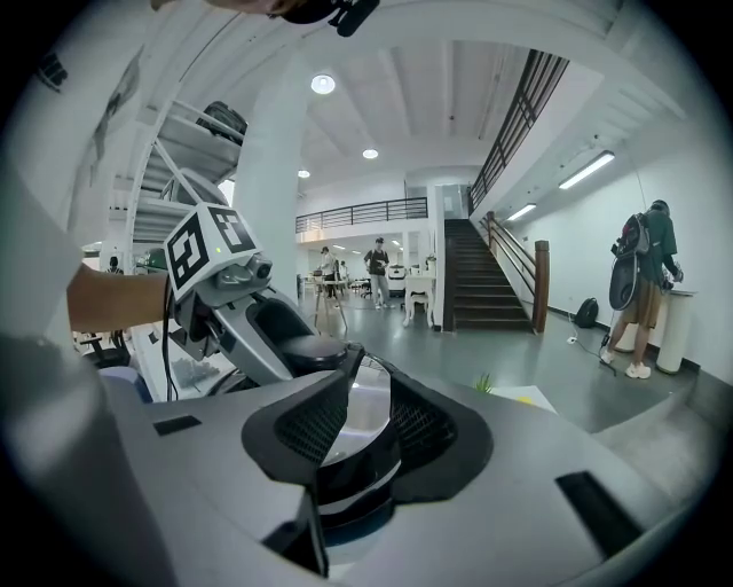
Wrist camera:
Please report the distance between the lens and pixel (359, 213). 6.54 metres
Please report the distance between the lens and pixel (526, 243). 3.65 metres
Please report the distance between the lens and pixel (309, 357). 0.14 metres
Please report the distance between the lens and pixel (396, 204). 6.18 metres
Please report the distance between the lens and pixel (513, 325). 2.03 metres
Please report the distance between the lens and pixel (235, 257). 0.13 metres
